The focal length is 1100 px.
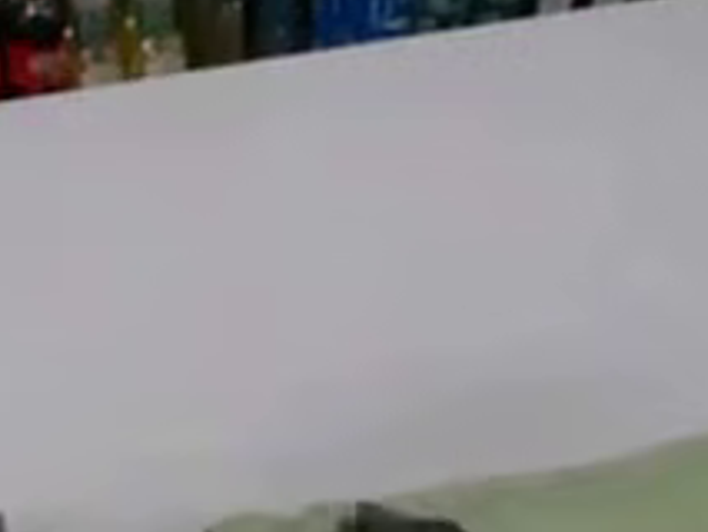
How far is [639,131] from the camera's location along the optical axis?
398mm

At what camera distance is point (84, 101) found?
0.390 metres

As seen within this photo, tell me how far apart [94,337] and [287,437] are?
0.061 meters

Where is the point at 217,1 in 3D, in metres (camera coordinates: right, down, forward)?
(-0.144, -0.275, 1.141)

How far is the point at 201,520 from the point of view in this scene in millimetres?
235

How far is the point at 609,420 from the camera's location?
0.275 metres

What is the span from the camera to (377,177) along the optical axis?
0.360 meters

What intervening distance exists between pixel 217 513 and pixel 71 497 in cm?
3.3

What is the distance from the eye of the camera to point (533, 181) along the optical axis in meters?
0.366

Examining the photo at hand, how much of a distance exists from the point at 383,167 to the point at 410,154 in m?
0.012

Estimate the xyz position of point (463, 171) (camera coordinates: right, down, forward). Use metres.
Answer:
(0.033, -0.030, 0.368)

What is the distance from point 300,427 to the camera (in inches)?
10.31

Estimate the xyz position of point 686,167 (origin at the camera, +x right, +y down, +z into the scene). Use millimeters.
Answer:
(102, -31, 379)

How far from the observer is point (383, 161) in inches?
14.59

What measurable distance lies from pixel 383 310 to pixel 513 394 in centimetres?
4.3

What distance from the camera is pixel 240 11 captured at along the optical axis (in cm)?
110.7
